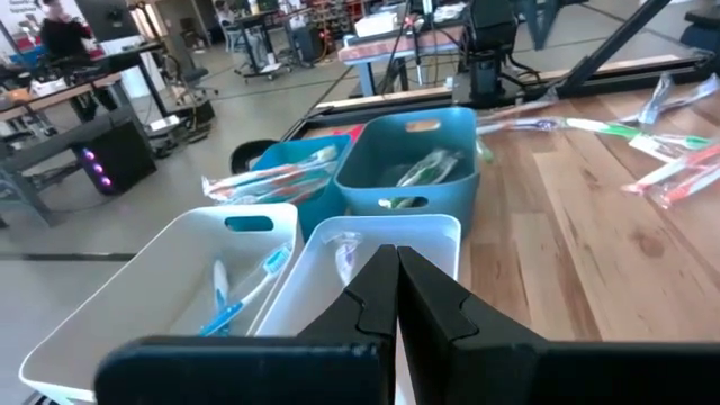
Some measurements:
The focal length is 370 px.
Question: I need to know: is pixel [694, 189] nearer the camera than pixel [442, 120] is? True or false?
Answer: True

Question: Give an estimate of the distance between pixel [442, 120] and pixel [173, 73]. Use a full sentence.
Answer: The distance separating pixel [442, 120] and pixel [173, 73] is roughly 529.3 cm.

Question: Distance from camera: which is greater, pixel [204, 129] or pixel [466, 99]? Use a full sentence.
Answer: Between pixel [204, 129] and pixel [466, 99], the more distant from the lens is pixel [204, 129].

